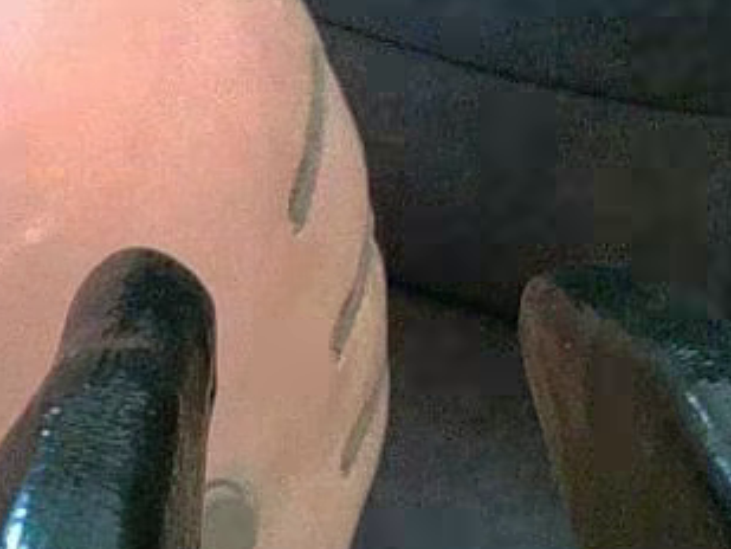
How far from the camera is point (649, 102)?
1.323 feet

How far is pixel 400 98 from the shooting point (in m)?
0.414

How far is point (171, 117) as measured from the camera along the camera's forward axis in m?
0.140

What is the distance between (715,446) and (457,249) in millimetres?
379

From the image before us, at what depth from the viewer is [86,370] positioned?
0.226ft

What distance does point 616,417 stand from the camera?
0.082 m

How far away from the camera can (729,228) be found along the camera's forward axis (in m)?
0.426

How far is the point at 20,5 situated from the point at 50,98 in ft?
0.042

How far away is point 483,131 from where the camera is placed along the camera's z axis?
0.415 meters

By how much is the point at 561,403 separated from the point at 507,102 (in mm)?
323

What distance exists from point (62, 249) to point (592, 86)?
1.044 feet

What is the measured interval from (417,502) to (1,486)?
0.333 meters

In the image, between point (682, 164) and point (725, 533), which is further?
point (682, 164)

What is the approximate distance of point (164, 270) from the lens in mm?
95

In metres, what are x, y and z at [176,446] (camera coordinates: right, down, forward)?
(-0.014, 0.012, 0.067)

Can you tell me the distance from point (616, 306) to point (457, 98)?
0.333 metres

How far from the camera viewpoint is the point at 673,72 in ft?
1.298

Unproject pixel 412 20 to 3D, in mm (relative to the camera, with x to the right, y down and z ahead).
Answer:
(18, -105, 397)

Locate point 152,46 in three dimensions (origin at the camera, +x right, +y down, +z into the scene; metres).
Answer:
(-0.032, -0.034, 0.138)
